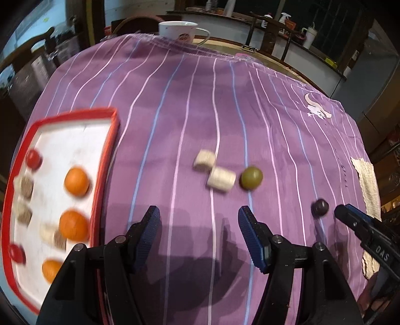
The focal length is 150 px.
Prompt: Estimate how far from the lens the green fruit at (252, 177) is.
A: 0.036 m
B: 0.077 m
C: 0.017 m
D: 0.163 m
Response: D

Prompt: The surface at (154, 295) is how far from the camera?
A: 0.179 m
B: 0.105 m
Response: B

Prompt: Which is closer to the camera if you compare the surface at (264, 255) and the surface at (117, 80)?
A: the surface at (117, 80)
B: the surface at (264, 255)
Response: B

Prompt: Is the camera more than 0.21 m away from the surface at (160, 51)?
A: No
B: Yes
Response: B

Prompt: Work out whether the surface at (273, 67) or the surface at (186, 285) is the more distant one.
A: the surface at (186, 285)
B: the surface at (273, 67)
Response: B

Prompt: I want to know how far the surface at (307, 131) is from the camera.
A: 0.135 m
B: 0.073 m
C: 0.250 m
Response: C

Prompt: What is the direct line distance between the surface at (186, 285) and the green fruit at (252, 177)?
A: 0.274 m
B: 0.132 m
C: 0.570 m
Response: B

